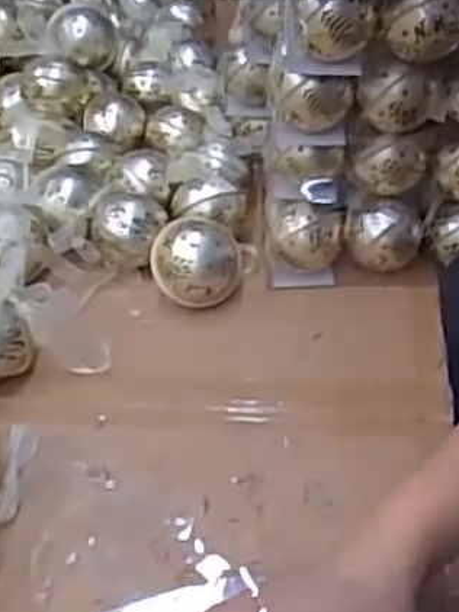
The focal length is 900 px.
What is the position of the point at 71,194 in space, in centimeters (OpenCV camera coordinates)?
(-11.3, -8.1, 66.2)

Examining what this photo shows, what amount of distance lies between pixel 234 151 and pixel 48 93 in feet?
0.53

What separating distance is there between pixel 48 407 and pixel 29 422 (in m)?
0.01

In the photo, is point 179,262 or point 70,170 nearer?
point 179,262

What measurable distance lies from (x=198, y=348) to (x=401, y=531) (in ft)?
0.79

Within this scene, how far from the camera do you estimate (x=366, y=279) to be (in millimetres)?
642

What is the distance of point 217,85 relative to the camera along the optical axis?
76.5cm

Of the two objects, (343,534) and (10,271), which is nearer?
(343,534)

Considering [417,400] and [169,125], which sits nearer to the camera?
[417,400]

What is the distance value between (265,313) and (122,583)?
216 mm

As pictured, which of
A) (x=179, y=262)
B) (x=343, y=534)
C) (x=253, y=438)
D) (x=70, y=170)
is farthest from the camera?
(x=70, y=170)

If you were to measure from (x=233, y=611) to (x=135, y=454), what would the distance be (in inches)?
7.00

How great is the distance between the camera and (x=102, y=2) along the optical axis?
91.3cm

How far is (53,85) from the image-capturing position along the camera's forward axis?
725mm

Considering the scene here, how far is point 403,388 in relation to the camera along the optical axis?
0.57m

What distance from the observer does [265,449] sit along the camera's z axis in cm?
53.8

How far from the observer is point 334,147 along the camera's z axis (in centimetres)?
59.3

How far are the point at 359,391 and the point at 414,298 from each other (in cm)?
9.7

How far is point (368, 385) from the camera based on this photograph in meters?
0.57

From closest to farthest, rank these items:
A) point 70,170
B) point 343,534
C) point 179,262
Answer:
point 343,534 → point 179,262 → point 70,170

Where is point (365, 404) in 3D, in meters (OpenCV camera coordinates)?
(0.084, 0.061, 0.563)

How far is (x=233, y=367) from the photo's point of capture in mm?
587

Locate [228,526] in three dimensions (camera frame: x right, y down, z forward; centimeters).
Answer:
(0.1, 11.7, 50.0)
